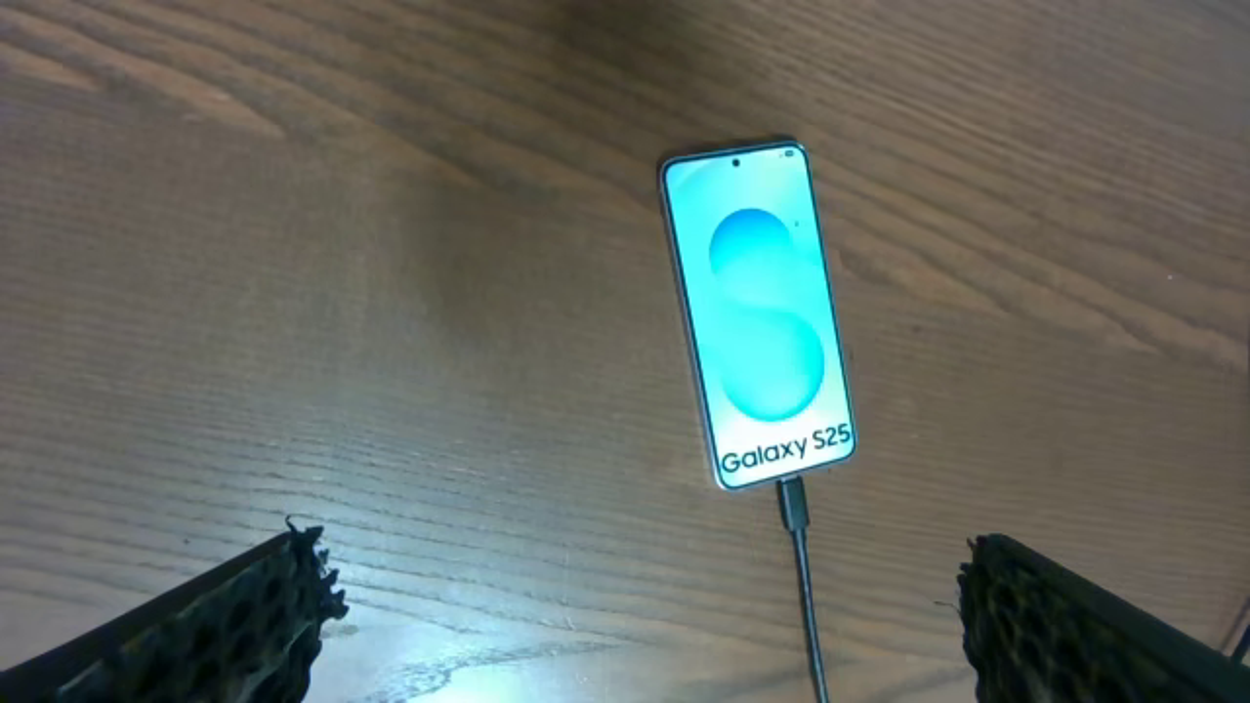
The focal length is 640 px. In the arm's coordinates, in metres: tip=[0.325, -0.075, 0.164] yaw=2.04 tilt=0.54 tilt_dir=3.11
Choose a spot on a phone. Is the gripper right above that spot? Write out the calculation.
Phone: at (735, 188)
Where the gripper would land: (512, 437)
Gap right in the image ≈ 0.092 m
Gap up in the image ≈ 0.107 m
Image right, in the arm's axes = (cos(yaw), sin(yaw)) = (cos(2.04), sin(2.04)) = (-0.452, 0.892)
Image up, in the arm's axes = (-sin(yaw), cos(yaw)) = (-0.892, -0.452)
Move = gap right × image right + gap up × image up = 0.092 × (-0.452, 0.892) + 0.107 × (-0.892, -0.452) = (-0.137, 0.034) m
New position = tip + move = (0.325, -0.075) + (-0.137, 0.034) = (0.188, -0.041) m
Distance to move = √((-0.137)² + 0.034²) = 0.141 m
Lined up (within 0.02 m)? 0.141 ≥ 0.02, so no
